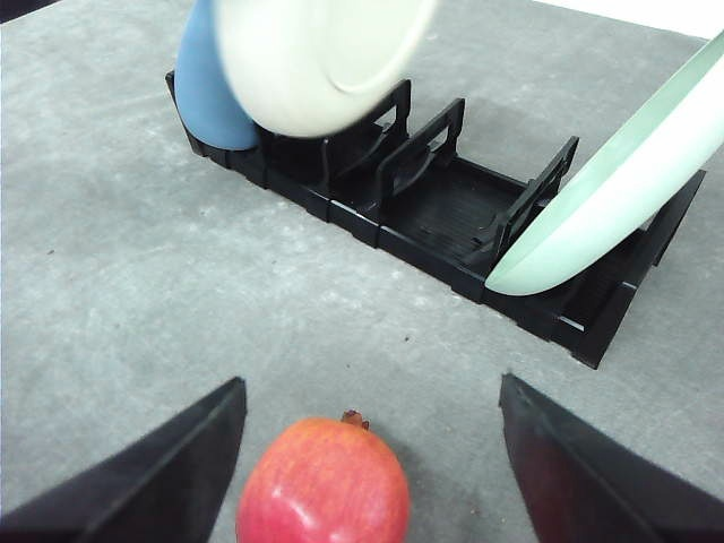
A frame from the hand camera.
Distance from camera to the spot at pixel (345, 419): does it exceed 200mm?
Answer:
yes
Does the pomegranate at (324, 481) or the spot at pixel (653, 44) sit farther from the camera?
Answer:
spot at pixel (653, 44)
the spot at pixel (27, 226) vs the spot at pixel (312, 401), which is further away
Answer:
spot at pixel (27, 226)
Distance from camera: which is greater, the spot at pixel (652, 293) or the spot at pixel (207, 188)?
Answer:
spot at pixel (207, 188)
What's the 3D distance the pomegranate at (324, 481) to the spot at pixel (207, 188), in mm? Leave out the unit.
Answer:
313
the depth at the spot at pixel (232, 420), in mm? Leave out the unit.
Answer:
112
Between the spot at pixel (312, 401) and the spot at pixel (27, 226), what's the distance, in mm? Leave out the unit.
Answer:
303
